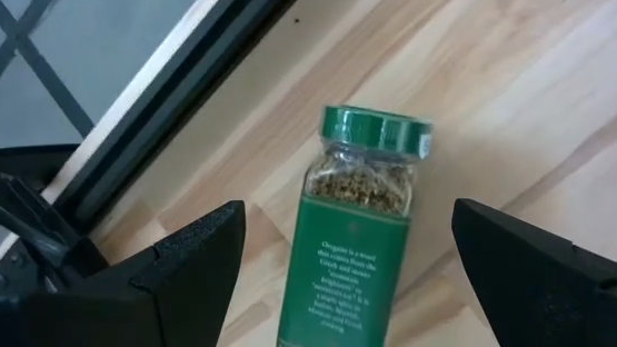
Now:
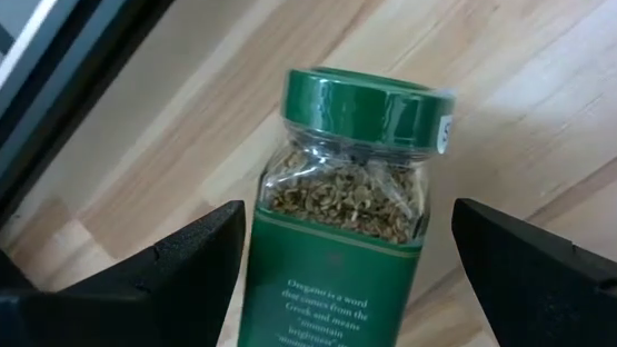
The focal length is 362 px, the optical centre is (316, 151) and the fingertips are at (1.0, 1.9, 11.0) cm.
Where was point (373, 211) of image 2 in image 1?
[379, 197]
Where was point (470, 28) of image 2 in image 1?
[447, 80]
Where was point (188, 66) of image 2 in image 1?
[250, 105]
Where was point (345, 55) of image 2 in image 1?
[361, 97]
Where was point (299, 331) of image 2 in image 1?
[329, 280]
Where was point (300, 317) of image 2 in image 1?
[330, 269]
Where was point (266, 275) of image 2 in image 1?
[307, 239]
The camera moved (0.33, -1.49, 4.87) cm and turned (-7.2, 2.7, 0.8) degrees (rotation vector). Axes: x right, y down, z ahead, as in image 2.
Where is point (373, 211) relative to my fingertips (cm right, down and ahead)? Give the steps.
Same point in image 1: (379, 197)
Lens distortion: small
With the camera's turn undone = (379, 197) rotated by (7.2, -2.7, -0.8) degrees = (361, 150)
Parallax in y = 150 - 211 = -61 px
Pixels from centre = 150 - 151 = -1 px
Depth = (focal length * move down - pixels from centre * move ahead) / parallax = (362 * (-1.49) - (-1) * 4.87) / (-61) = (-539.38 - (-4.87)) / (-61) = -534.51 / (-61) = 8.8 cm
Right of the camera = (x - centre x) * depth / focal length = (373 - 316) * 8.8 / 362 = 1.4 cm
Down from the camera = (y - centre y) * depth / focal length = (211 - 151) * 8.8 / 362 = 1.5 cm
From the fingertips = (right, down, depth) - fingertips = (1.4, 1.5, 8.8) - (1.0, 1.9, 11.0) = (0.4, -0.4, -2.2) cm
Between the fingers? maybe
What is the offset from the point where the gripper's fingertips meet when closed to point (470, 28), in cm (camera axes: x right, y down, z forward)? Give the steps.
Same point in image 1: (447, 80)
Lens distortion: small
With the camera's turn undone = (447, 80) rotated by (7.2, -2.7, -0.8) degrees = (431, 31)
Parallax in x = 431 - 470 = -39 px
Pixels from centre = 431 - 316 = 115 px
Depth = (focal length * move right - pixels from centre * move ahead) / parallax = (362 * 0.33 - 115 * 4.87) / (-39) = (119.46 - 560.05) / (-39) = -440.59 / (-39) = 11.3 cm
Right of the camera = (x - centre x) * depth / focal length = (470 - 316) * 11.3 / 362 = 4.8 cm
Down from the camera = (y - centre y) * depth / focal length = (28 - 151) * 11.3 / 362 = -3.8 cm
From the fingertips = (right, down, depth) - fingertips = (4.8, -3.8, 11.3) - (1.0, 1.9, 11.0) = (3.8, -5.7, 0.3) cm
Between the fingers? no
